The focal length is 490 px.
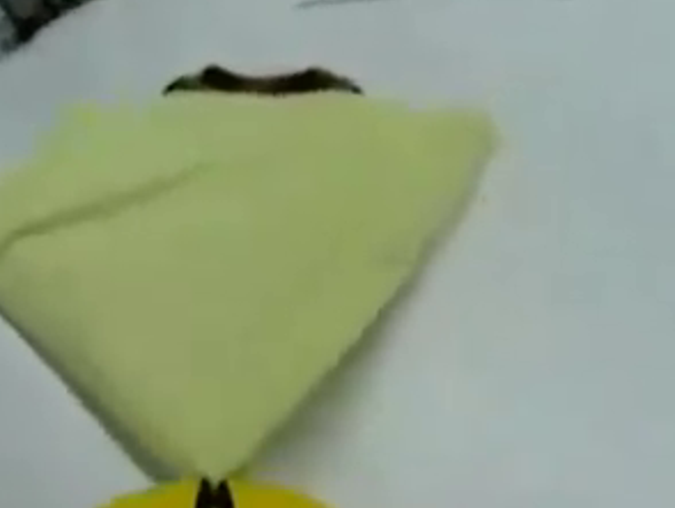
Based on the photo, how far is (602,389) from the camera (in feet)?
0.422

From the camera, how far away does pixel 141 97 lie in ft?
1.382

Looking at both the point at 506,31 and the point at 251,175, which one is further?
the point at 506,31

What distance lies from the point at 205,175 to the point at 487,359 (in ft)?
0.515

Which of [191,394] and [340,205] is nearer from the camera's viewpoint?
[191,394]

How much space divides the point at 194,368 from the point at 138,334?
3.4cm

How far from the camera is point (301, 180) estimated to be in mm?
210

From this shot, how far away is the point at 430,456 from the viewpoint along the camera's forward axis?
131 mm

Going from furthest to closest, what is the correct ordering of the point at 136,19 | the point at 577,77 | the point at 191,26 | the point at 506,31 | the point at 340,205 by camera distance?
1. the point at 136,19
2. the point at 191,26
3. the point at 506,31
4. the point at 577,77
5. the point at 340,205

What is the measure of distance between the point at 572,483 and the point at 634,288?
71 millimetres

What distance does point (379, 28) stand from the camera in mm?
364

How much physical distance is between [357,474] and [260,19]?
48.6 cm

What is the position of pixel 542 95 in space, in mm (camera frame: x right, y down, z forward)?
(116, -84, 240)

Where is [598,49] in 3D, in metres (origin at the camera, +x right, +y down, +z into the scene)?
(0.174, -0.126, 0.261)

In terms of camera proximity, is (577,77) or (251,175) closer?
(251,175)

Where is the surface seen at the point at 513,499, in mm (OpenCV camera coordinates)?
(51, 64, 115)

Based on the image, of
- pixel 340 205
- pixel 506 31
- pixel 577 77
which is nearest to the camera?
pixel 340 205

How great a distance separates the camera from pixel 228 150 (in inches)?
9.47

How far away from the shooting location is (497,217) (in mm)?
189

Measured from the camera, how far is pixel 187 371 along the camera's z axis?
158 millimetres

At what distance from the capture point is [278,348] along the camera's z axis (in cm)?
15.8

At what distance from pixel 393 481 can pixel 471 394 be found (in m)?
0.035
